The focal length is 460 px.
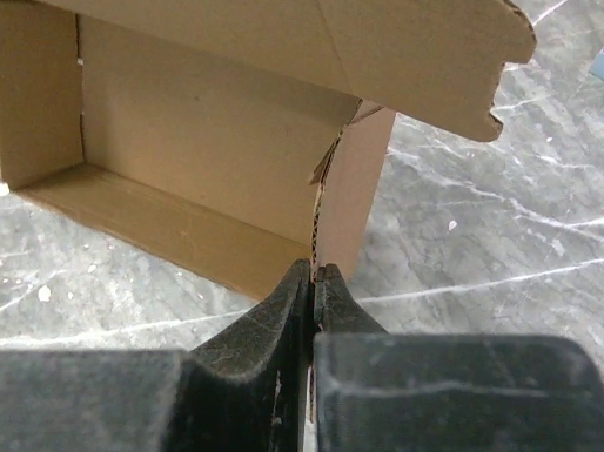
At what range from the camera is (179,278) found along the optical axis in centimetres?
25.4

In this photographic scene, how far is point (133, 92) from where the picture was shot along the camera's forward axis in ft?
0.78

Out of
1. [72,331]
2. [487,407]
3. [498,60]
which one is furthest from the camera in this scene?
[72,331]

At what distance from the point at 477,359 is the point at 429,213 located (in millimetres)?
219

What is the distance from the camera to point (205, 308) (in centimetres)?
24.7

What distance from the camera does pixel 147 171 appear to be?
256 millimetres

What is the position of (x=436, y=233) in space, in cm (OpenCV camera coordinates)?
(7.1, 0.4, 24.1)

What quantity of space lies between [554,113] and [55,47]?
10.49 inches

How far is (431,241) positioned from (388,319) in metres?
0.05

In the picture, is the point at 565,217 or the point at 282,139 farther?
the point at 565,217

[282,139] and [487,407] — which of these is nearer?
[487,407]

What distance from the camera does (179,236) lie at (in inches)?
9.26

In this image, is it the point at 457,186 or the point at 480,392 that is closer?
the point at 480,392

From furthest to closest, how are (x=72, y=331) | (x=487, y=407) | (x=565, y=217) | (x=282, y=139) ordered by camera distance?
(x=72, y=331) > (x=565, y=217) > (x=282, y=139) > (x=487, y=407)

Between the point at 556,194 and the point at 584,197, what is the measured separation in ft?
0.05

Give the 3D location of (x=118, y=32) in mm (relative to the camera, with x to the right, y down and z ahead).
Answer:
(-90, -95, 228)

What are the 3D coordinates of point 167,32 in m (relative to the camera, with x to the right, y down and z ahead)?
(-0.044, -0.064, 0.154)

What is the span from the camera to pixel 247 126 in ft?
0.71

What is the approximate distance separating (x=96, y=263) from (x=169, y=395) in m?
0.26

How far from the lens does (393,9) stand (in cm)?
10.0

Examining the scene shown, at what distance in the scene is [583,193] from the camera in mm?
235

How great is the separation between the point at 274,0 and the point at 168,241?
0.15 meters

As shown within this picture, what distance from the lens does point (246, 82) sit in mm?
207
